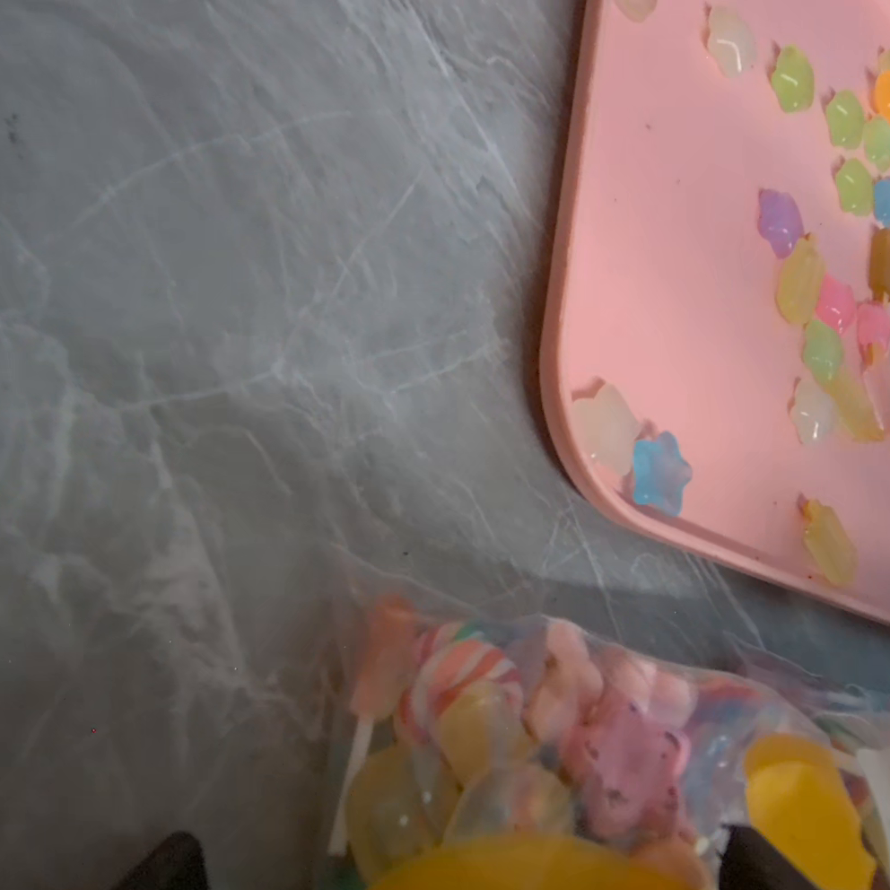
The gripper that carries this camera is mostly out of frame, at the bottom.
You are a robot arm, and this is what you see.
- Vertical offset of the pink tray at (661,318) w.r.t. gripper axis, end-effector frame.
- For the arm to point straight at the pink tray, its up/down shift in the gripper's own frame is 59 millimetres up.
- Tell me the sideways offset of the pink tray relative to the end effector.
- For the fingers to line up with the pink tray, the hand should shift 54 millimetres right.
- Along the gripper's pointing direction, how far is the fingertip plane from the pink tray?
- The axial distance from the jaws to the pink tray is 111 millimetres.
